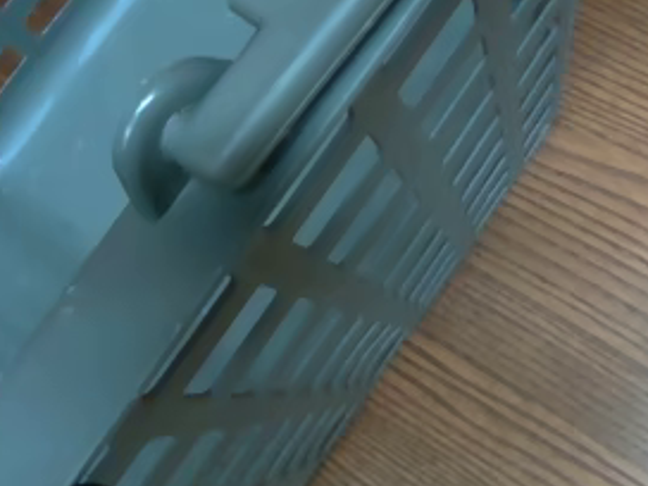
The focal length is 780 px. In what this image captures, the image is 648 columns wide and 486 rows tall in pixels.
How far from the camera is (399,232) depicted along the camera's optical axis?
0.217 meters

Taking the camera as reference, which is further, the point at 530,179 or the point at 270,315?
the point at 530,179

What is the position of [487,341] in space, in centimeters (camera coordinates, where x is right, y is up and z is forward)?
(7.5, -4.6, 35.2)

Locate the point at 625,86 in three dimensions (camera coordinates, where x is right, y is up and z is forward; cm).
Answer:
(14.4, 7.6, 35.4)

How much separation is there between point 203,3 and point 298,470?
0.791ft

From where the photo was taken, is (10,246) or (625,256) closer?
(625,256)

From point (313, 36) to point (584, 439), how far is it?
0.273 meters

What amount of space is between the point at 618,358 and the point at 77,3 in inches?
12.31

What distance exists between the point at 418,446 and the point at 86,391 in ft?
0.835

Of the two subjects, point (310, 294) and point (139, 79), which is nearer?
point (310, 294)

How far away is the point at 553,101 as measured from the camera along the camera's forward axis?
0.316 m

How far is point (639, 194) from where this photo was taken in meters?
0.341

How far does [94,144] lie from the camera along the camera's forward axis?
0.420m

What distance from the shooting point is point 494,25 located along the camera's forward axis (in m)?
0.180

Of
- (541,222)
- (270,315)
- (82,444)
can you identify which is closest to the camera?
(82,444)

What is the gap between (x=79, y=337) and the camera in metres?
0.123

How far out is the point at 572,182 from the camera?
353mm

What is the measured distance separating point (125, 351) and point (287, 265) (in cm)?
4.3

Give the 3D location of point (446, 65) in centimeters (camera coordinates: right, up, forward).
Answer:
(2.7, 3.9, 16.8)

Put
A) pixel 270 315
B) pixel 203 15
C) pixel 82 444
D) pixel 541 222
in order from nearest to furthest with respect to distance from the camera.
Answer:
pixel 82 444 < pixel 270 315 < pixel 541 222 < pixel 203 15

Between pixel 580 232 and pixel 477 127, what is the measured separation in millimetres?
146

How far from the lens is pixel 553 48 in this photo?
25.3cm

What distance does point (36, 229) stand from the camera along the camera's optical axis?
420 millimetres
